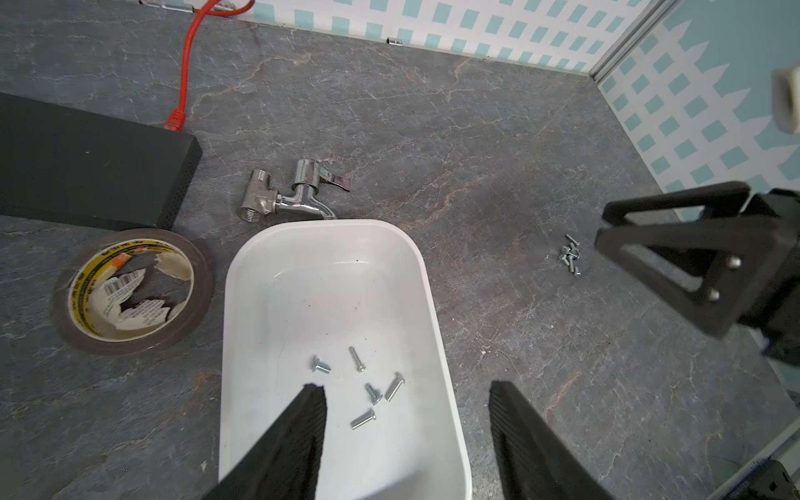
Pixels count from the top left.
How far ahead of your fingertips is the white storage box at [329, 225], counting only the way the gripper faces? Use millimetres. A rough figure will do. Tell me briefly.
Still 169 millimeters.
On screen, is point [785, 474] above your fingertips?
No.
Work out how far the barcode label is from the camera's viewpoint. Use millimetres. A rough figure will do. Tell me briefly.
Roughly 232 millimeters from the viewpoint.
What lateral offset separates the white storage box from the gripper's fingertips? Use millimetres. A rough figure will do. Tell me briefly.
67 millimeters to the left, approximately.
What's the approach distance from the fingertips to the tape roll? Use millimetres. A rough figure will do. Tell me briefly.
Around 116 millimeters forward.
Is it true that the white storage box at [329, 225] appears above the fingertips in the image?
Yes.
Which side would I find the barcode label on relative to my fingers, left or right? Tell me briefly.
Hmm, left.
